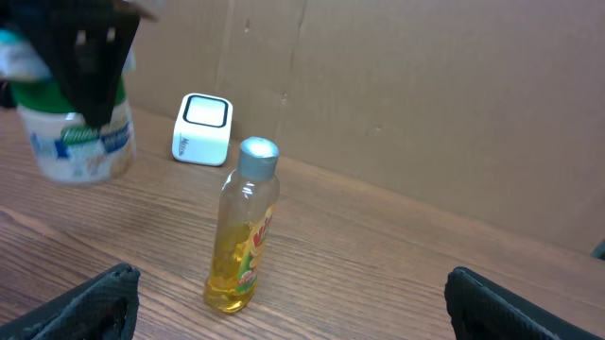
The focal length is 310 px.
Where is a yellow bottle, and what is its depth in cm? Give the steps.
Pixel: (250, 188)
Edges: (219, 219), (267, 230)
Span in the image = sqrt((267 - 219)**2 + (230 - 219)**2) = 49 px
Actual span ~ 4.1 cm
Distance from the camera = focal length * actual span / span in the image = 310 * 4.1 / 49 = 25.9 cm
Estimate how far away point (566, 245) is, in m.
0.595
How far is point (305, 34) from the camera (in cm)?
55.7
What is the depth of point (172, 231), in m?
0.365
